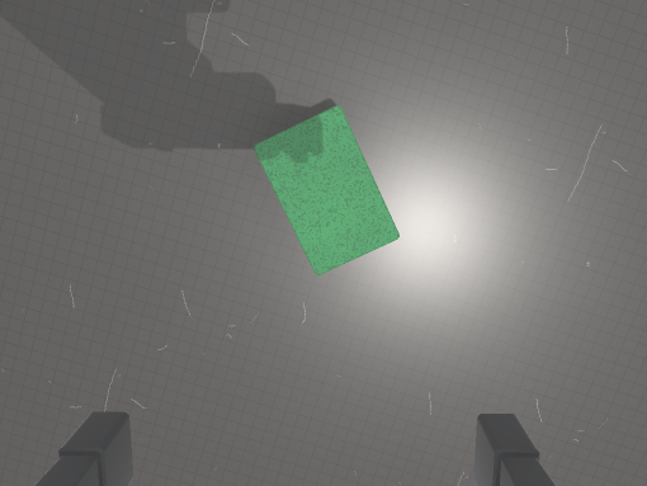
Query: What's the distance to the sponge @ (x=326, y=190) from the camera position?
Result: 401 mm
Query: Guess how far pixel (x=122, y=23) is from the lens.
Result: 413 mm
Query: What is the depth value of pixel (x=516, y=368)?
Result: 460 mm
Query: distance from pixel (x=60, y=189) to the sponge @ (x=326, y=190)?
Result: 216 mm
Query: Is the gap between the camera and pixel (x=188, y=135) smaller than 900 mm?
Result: yep
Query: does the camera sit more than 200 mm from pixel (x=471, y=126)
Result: yep
